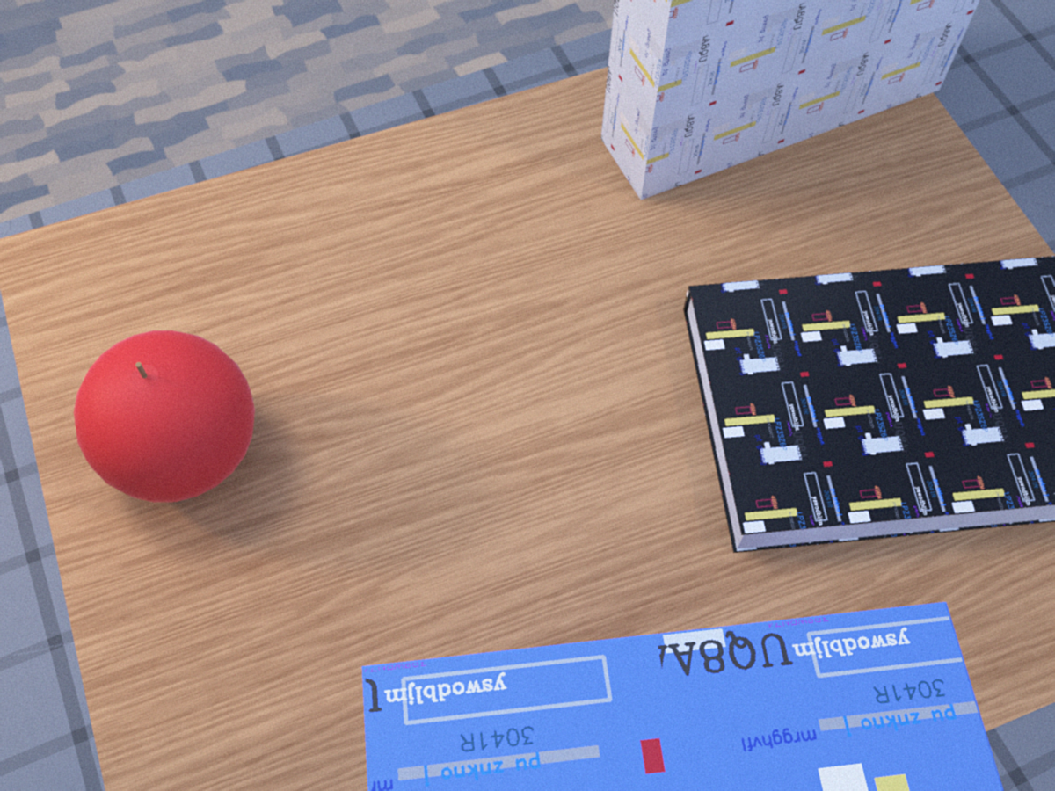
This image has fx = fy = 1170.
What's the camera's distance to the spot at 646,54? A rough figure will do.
59 centimeters.
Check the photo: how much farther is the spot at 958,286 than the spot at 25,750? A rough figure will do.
10 centimeters.
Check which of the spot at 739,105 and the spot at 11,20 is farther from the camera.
The spot at 11,20.
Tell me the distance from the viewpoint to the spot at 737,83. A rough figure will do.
62 centimeters.
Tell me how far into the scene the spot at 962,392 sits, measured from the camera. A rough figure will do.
59 centimeters.
